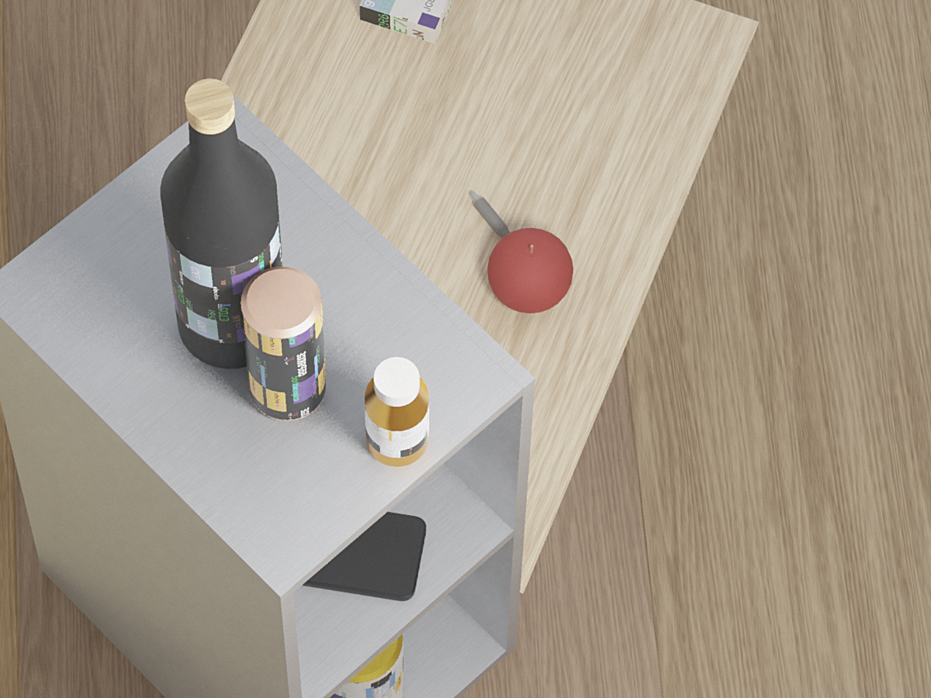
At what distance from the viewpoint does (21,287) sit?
2.444m

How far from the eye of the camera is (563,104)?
121.98 inches

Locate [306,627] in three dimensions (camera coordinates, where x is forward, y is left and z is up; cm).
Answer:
(259.6, 11.8, -20.7)

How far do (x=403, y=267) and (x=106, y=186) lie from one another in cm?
22.0

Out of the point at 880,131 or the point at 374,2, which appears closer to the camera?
the point at 374,2

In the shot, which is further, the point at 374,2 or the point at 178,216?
the point at 374,2

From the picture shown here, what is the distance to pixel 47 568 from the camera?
2.869 metres

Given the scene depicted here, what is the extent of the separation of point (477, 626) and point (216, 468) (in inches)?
20.92

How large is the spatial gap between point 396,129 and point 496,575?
0.514 metres

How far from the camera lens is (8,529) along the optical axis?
3.593 metres

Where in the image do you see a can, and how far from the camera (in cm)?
[284, 343], 229.0 cm

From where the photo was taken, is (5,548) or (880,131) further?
(880,131)

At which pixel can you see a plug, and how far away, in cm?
[489, 215], 303.4 cm

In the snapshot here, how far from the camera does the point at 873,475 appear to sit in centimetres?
363.3

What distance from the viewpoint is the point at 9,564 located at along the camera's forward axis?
3.576m

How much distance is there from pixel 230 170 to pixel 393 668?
64.1 centimetres

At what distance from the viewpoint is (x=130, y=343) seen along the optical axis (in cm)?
242.5

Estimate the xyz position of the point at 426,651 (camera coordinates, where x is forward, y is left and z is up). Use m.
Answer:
(2.852, 0.032, -0.247)

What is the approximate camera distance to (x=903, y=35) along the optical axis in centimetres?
387.5
